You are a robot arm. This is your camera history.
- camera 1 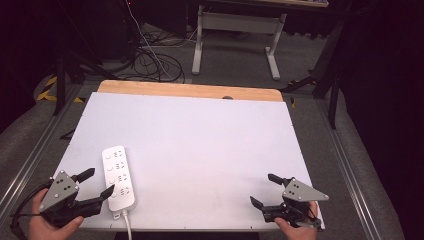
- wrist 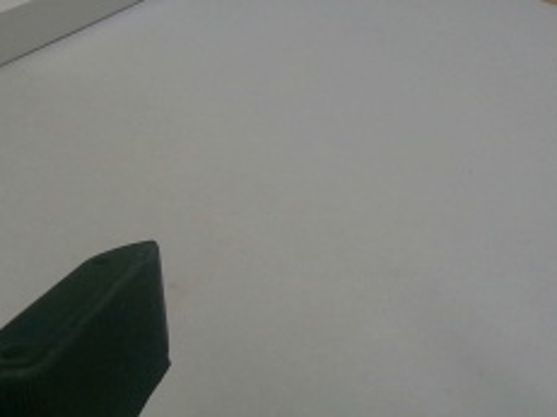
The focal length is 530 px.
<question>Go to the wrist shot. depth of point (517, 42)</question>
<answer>0.404 meters</answer>
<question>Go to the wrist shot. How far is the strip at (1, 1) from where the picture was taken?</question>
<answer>0.374 meters</answer>
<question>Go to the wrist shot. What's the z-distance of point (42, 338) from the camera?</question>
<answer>0.066 meters</answer>
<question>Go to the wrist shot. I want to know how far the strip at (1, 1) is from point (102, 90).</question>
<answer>0.106 meters</answer>
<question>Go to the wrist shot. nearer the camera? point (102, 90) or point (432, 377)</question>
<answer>point (432, 377)</answer>
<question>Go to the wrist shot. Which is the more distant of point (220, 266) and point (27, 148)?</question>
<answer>point (27, 148)</answer>
